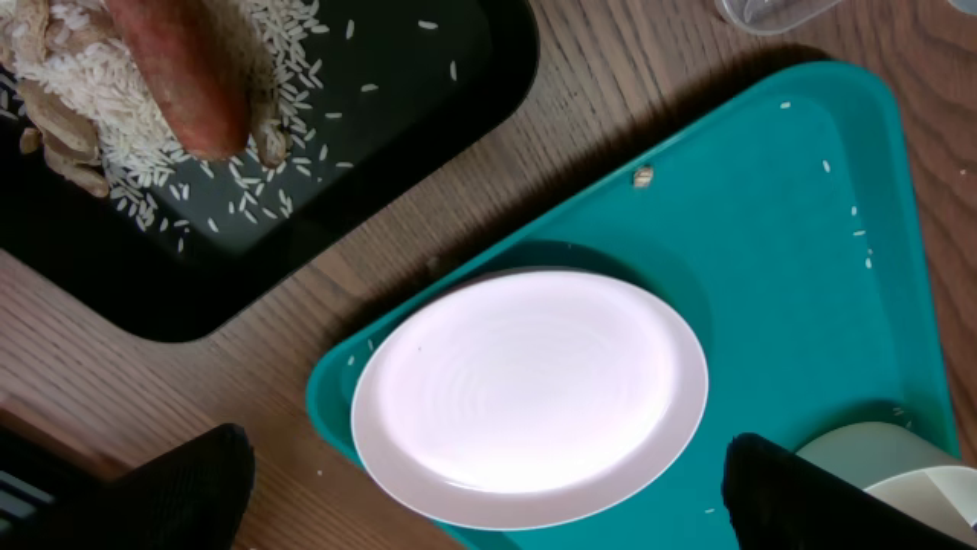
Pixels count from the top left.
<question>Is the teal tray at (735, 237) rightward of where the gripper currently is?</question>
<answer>Yes</answer>
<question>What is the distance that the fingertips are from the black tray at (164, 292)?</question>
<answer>177 mm</answer>
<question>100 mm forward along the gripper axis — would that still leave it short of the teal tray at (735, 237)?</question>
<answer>Yes</answer>
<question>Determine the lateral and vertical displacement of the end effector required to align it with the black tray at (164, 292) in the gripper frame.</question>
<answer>Left by 136 mm and down by 24 mm</answer>
